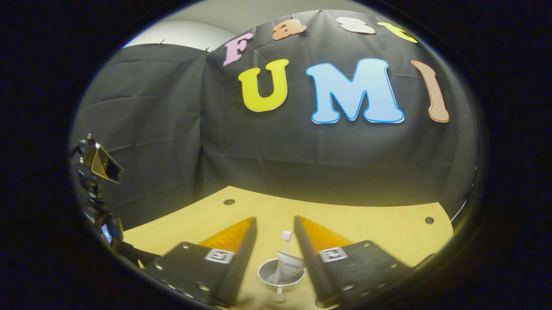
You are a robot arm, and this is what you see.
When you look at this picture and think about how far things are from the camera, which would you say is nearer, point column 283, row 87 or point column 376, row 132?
Point column 376, row 132
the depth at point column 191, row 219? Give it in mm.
Approx. 406 mm
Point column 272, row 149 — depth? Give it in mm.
Approx. 638 mm
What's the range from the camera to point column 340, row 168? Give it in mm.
Approx. 490 mm
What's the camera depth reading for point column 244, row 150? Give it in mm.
Approx. 728 mm
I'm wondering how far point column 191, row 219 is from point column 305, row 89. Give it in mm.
Approx. 744 mm
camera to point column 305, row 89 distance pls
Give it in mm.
Approx. 501 mm
